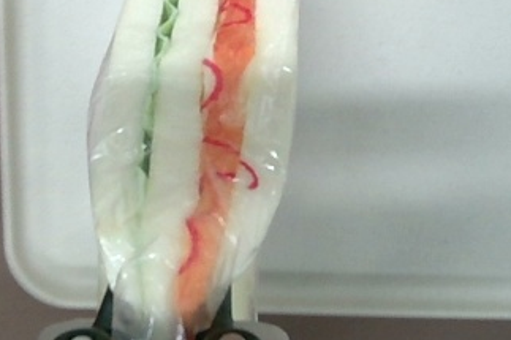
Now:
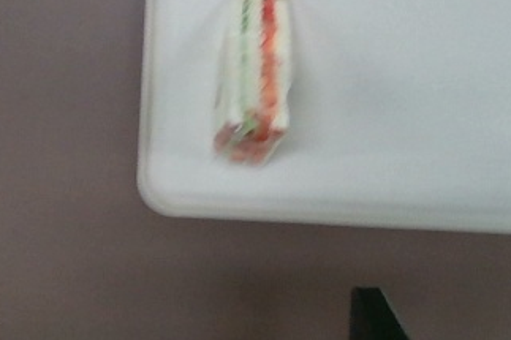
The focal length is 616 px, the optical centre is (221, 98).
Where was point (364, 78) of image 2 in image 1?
[391, 66]
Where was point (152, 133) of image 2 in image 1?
[24, 168]
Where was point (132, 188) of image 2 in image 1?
out of view
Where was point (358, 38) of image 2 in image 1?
out of view
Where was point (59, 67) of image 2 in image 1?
out of view
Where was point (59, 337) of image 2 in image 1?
out of view
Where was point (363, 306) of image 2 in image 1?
on the gripper
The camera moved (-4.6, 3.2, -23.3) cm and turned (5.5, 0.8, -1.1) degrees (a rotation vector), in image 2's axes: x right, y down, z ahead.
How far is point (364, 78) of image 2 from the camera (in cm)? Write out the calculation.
Same point in image 1: (391, 66)
Lens distortion: small
With the camera's turn undone = (391, 66) rotated by (-5.5, -0.8, 1.1) degrees = (382, 128)
Shift in y = 128 − 78 = 50 px
Pixels from centre = 128 − 98 = 30 px
Depth = (focal length × move down − pixels from centre × move ahead) / shift = (616 × 3.2 − 30 × (-23.3)) / 50 = (1971.2 − (-699)) / 50 = 2670.2 / 50 = 53.4 cm
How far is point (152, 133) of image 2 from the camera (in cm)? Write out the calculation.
Same point in image 1: (24, 168)
Lens distortion: small
With the camera's turn undone = (24, 168) rotated by (-5.5, -0.8, 1.1) degrees = (9, 225)
Shift in x = 9 − 152 = -143 px
Pixels from centre = 9 − 221 = -212 px
Depth = (focal length × move right − pixels from centre × move ahead) / shift = (616 × (-4.6) − (-212) × (-23.3)) / (-143) = (-2833.6 − 4939.6) / (-143) = -7773.2 / (-143) = 54.4 cm
